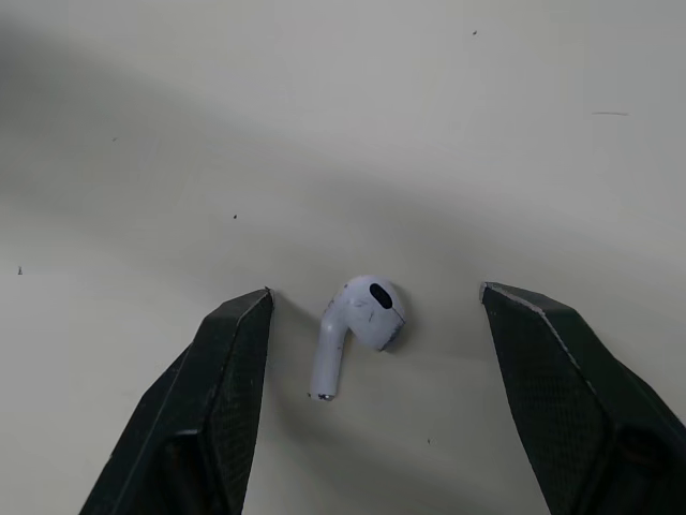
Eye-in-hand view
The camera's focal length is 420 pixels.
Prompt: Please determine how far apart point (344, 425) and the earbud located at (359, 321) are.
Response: roughly 2.7 cm

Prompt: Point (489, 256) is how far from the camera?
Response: roughly 11.0 cm

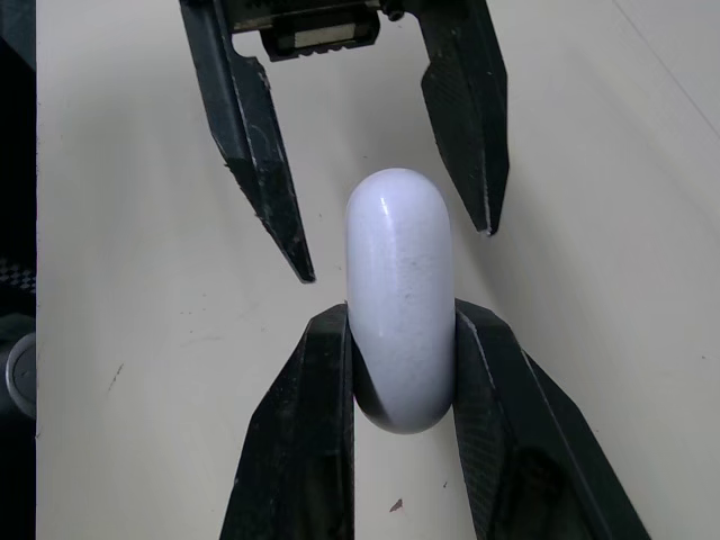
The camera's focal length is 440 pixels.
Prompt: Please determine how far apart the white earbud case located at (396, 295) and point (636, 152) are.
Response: roughly 22.4 cm

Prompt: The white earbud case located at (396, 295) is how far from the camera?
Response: roughly 7.6 cm

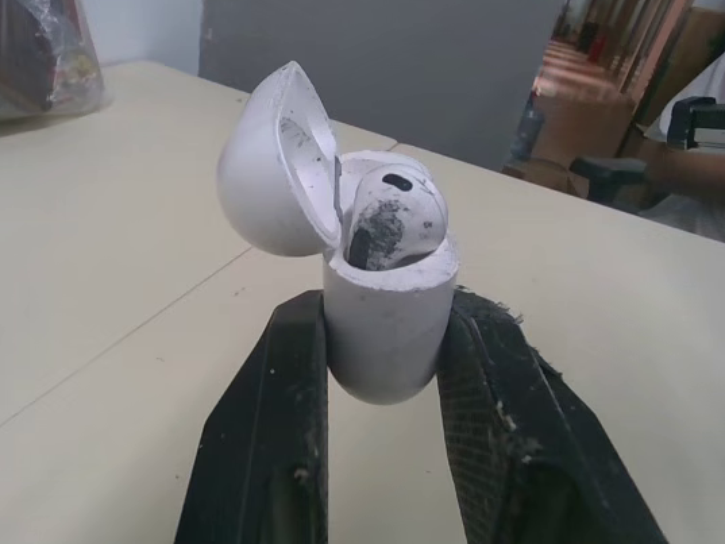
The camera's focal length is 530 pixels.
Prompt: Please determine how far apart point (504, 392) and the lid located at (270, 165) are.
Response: roughly 4.0 cm

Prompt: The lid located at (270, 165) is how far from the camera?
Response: roughly 6.7 cm

